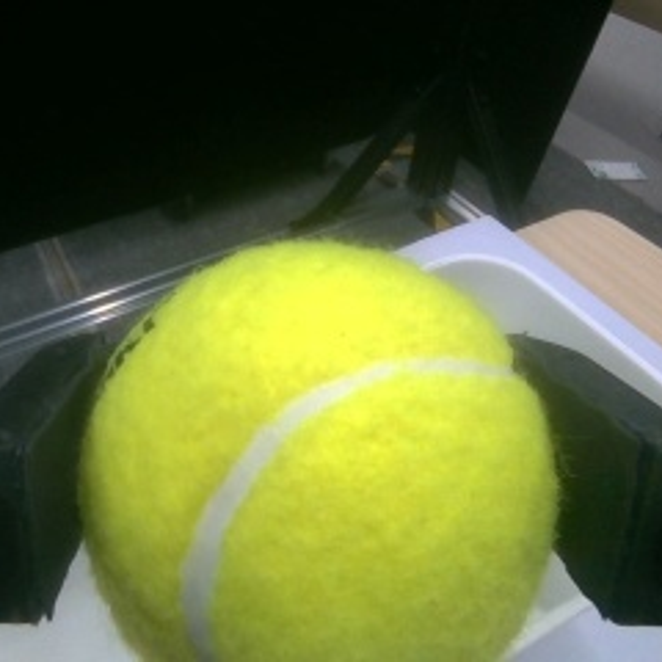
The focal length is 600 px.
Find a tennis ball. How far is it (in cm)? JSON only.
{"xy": [318, 473], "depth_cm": 6.2}
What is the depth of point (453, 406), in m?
0.067
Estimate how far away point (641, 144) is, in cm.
167.5
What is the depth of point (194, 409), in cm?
6.7
